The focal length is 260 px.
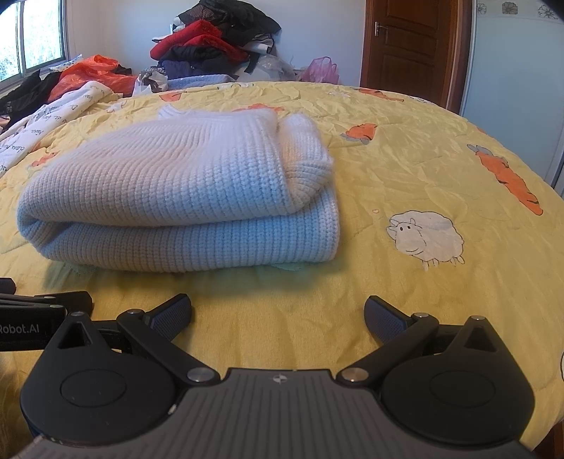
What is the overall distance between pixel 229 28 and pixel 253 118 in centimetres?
197.4

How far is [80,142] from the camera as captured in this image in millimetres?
386

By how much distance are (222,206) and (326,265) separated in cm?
8.0

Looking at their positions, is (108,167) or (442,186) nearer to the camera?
(108,167)

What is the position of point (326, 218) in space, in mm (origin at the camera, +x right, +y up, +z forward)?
(29, 11, 156)

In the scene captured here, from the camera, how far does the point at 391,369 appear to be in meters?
0.061

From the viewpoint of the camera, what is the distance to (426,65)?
1786mm

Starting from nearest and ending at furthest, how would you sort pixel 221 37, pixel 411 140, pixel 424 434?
1. pixel 424 434
2. pixel 411 140
3. pixel 221 37

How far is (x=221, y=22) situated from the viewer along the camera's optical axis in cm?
141.0

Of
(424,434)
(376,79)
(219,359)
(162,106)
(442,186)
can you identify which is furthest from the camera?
(376,79)

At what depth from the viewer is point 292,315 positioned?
0.471ft

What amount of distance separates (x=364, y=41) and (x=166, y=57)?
167.2cm

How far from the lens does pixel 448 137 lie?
0.399 meters

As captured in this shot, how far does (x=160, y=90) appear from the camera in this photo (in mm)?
799

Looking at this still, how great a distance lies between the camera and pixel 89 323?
0.227 feet

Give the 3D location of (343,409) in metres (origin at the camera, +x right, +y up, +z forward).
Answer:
(0.013, -0.036, 0.045)

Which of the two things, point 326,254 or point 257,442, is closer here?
point 257,442

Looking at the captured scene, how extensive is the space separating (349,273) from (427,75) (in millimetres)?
2662

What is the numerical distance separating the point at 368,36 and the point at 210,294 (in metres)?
2.522

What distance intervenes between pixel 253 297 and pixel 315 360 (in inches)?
2.04

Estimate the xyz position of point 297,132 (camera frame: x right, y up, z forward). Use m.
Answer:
(0.015, 0.085, 0.205)

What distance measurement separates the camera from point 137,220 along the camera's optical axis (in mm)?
136

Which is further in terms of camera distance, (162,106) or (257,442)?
(162,106)
